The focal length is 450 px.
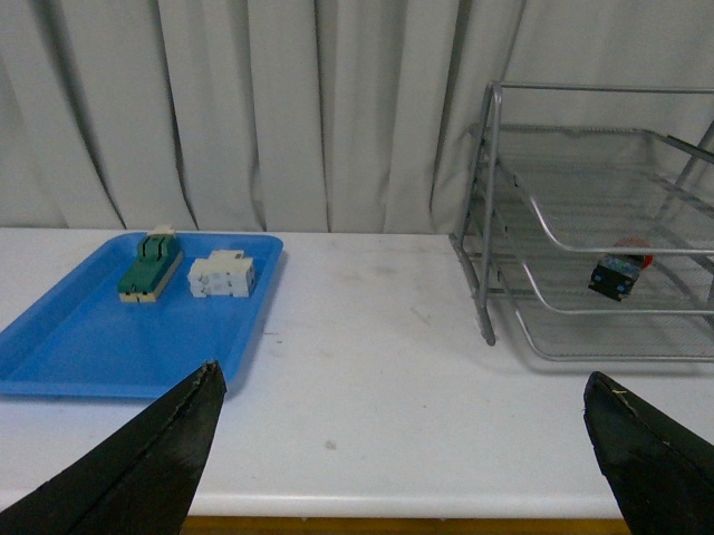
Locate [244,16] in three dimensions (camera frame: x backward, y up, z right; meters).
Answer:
(-0.574, 0.335, -0.145)

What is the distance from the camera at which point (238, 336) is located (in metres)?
0.48

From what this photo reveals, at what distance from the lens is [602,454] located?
3.60 inches

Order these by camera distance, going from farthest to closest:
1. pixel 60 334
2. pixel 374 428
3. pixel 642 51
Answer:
pixel 642 51
pixel 60 334
pixel 374 428

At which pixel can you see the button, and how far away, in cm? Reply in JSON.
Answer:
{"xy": [619, 271], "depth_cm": 49.0}

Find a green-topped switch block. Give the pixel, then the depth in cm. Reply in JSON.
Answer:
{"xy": [150, 268], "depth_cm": 59.4}

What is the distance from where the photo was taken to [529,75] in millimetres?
607

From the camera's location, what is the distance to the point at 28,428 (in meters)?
0.41

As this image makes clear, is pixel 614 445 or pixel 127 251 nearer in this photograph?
pixel 614 445

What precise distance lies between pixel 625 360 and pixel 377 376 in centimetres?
26.7

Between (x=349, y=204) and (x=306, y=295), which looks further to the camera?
(x=349, y=204)

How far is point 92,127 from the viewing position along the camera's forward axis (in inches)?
26.24

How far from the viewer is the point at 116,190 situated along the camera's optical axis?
71.2 centimetres

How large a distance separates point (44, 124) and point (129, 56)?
0.17 metres

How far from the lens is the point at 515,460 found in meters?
0.39

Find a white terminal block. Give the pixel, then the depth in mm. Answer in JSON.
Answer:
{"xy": [221, 274], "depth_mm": 576}

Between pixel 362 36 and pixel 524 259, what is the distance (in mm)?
364

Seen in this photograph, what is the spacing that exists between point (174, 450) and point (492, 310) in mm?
541

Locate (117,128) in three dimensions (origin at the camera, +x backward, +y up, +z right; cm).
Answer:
(-65.4, 21.5, -35.4)

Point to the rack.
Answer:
[580, 240]

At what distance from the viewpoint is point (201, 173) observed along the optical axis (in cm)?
69.6
